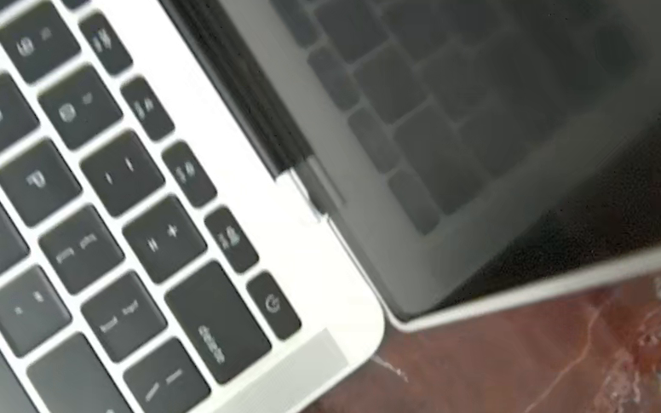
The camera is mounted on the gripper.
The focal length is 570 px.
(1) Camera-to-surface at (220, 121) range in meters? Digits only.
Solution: 0.152
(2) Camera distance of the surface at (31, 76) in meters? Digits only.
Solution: 0.146
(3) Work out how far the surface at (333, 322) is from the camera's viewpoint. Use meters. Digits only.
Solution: 0.144
